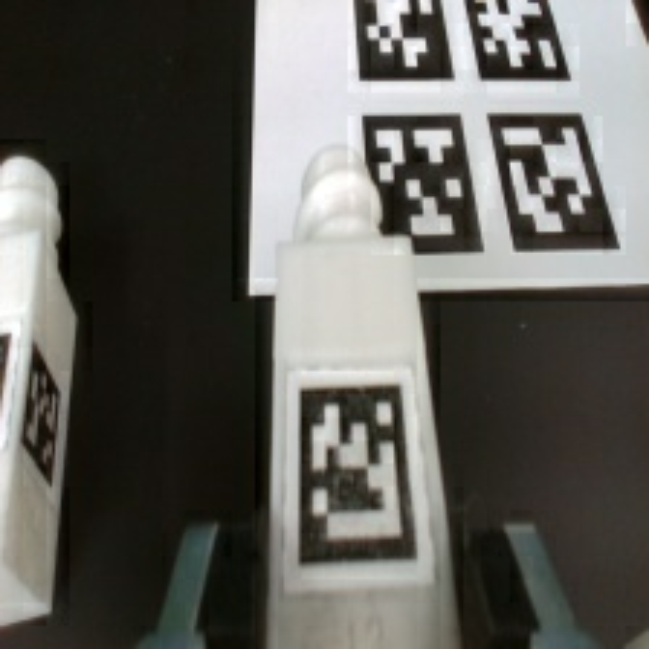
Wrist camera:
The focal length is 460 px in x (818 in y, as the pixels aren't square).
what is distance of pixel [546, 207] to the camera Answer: It's about 8.1 in away.
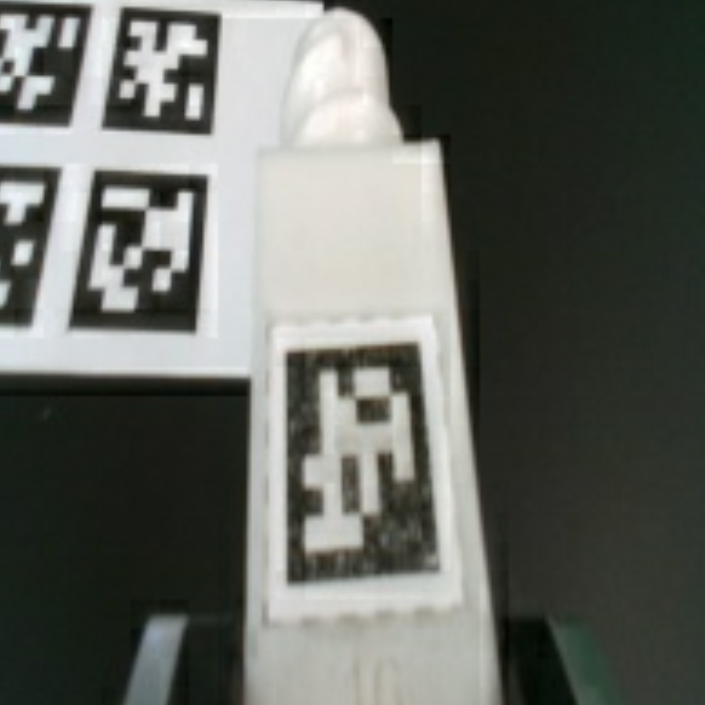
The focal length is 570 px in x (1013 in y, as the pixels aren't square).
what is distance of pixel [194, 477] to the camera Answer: It's about 7.9 in away.
